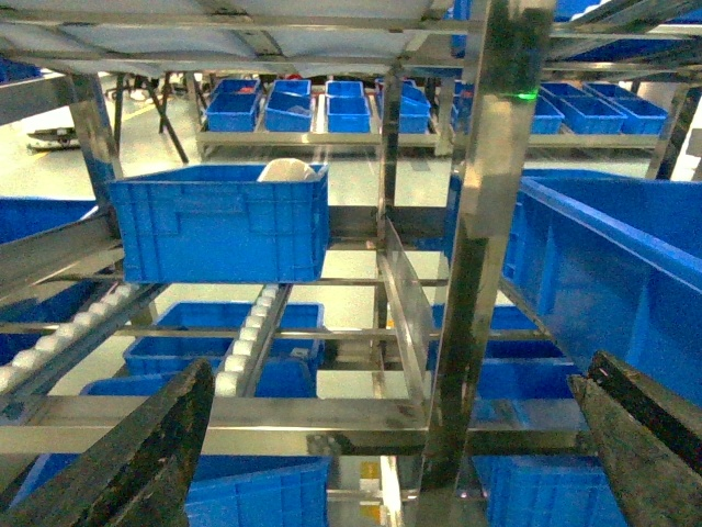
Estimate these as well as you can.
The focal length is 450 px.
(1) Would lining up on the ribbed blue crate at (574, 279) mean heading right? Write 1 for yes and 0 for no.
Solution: 1
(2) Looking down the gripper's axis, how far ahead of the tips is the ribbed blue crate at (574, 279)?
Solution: Roughly 34.0 centimeters
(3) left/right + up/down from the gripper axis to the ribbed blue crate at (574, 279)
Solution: 22.8 centimeters to the right, 18.4 centimeters down
